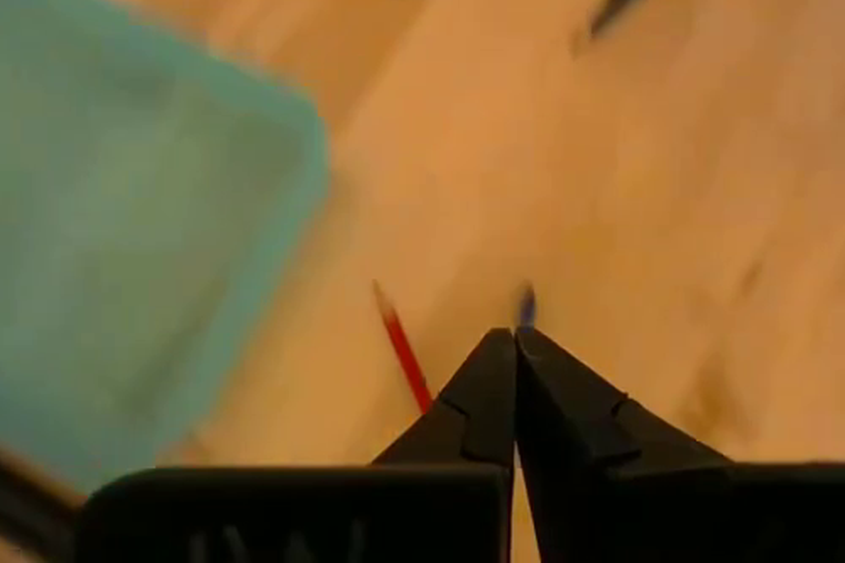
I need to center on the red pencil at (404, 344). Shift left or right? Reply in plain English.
With respect to the fingers, the red pencil at (404, 344) is located on the left.
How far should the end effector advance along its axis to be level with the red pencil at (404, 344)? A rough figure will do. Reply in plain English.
Moving straight along its axis, the tool tip reaches the level of the red pencil at (404, 344) after 16 centimeters.
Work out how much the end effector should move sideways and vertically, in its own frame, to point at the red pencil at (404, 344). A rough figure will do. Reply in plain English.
Aligning the claw with the red pencil at (404, 344) in the gripper's frame takes 4 centimeters left and 8 centimeters down.
